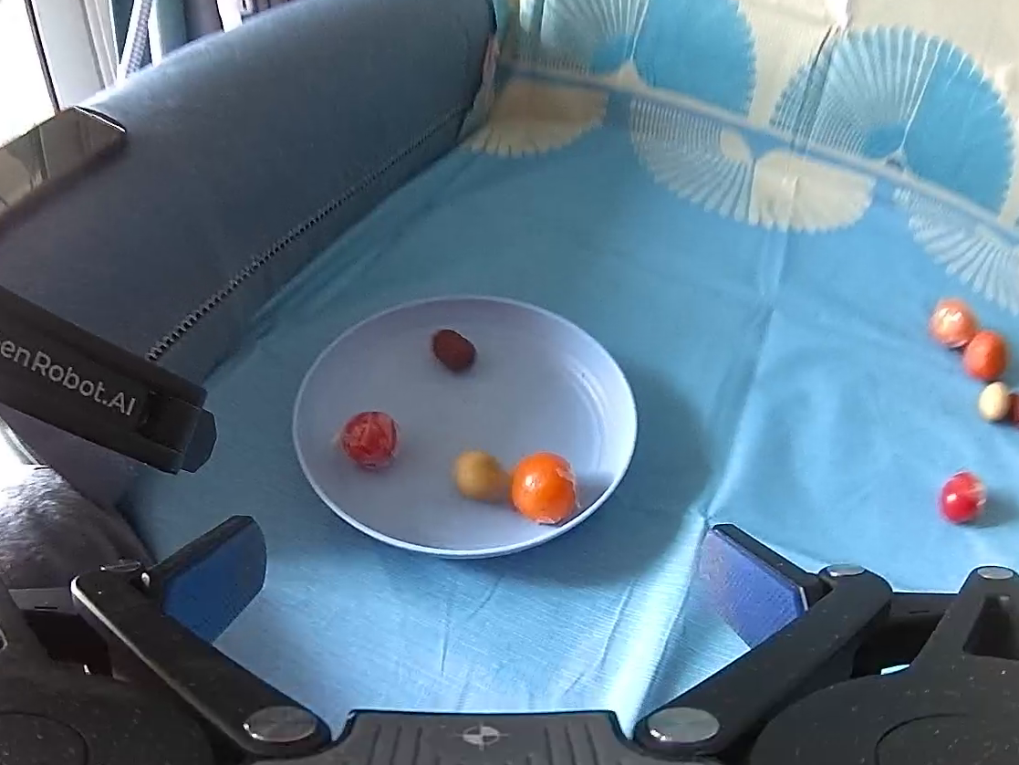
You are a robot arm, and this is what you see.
the plate near (543, 386) span across = 0.20 metres
true distance the tan round fruit near (482, 477) to the plate near (543, 386) = 0.09 metres
camera-to-tan round fruit near (482, 477) distance = 0.37 metres
the plate near (543, 386) distance from viewpoint = 0.43 metres
